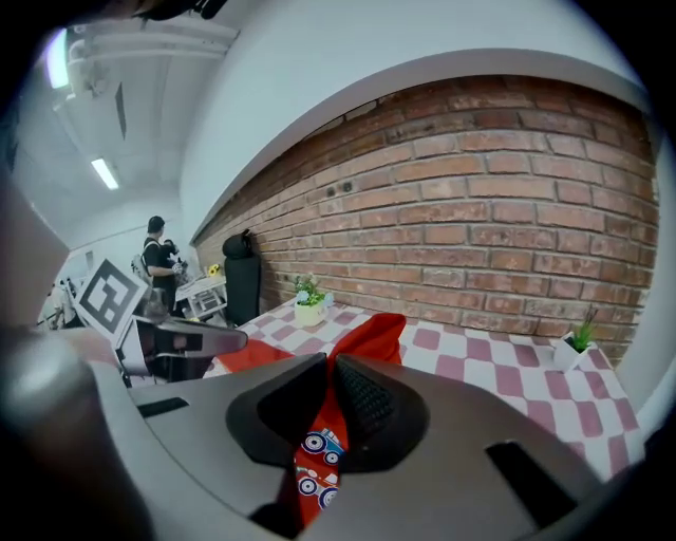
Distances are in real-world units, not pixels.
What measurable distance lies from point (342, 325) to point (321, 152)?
618mm

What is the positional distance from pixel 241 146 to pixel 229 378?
0.906m

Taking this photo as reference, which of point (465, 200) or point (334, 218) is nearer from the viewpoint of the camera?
point (465, 200)

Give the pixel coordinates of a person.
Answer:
[158, 259]

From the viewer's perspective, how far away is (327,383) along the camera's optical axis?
103 mm

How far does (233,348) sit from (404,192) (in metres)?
0.497

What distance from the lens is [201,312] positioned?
128.3cm

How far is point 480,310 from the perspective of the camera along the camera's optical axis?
0.340 m

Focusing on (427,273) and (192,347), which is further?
(427,273)

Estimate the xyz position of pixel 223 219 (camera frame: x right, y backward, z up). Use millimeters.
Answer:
(-1025, -1274, 539)

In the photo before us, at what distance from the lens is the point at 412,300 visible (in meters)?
0.464

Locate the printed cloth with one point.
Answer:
[314, 455]

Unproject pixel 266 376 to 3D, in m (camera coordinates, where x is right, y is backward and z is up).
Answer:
(-0.034, -0.071, -0.052)

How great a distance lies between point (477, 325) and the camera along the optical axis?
0.350 metres

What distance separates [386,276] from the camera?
1.633ft

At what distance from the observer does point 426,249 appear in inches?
15.67

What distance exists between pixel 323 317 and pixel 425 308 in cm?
34.0

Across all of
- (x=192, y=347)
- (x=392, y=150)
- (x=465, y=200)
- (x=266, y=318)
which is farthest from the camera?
(x=266, y=318)

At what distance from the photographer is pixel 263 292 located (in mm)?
1114
